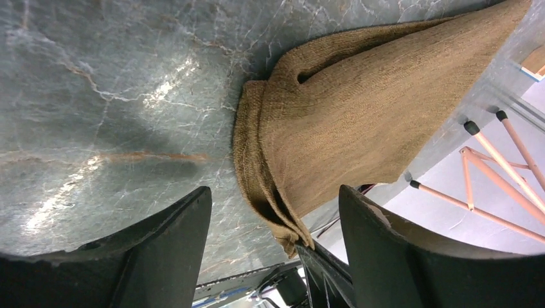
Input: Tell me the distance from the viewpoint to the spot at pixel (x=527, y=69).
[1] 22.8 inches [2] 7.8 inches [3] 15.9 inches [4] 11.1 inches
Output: 3
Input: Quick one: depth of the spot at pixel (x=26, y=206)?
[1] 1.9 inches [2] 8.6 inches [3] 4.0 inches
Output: 3
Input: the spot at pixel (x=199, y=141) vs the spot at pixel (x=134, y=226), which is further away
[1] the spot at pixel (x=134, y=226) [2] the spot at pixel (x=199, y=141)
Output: 2
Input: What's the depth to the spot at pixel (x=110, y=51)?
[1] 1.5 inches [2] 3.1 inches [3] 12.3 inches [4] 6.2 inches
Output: 2
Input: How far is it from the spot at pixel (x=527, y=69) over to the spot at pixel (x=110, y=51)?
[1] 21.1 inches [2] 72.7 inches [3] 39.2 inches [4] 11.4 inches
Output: 1
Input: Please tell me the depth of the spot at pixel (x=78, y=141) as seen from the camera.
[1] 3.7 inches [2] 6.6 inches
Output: 1
